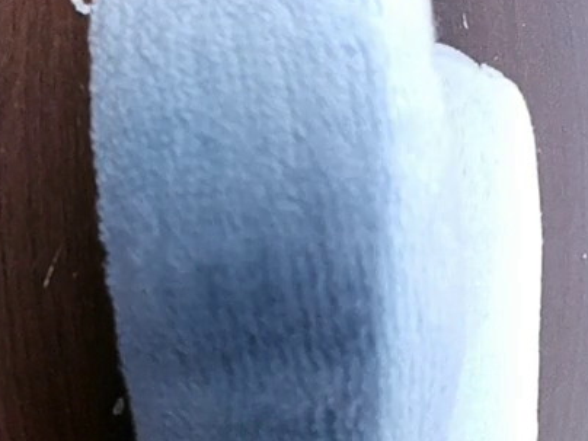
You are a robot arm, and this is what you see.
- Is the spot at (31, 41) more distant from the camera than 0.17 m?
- No.
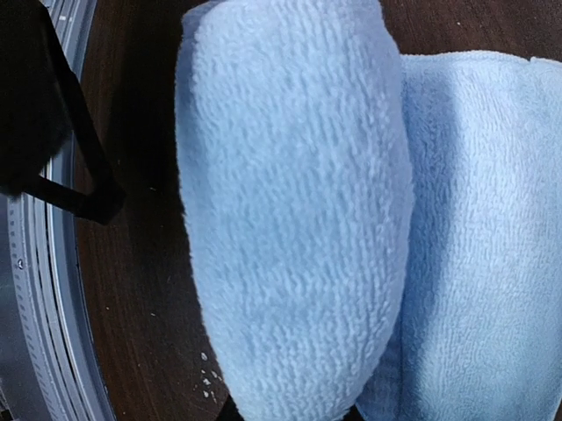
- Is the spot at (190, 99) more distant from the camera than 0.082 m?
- No.
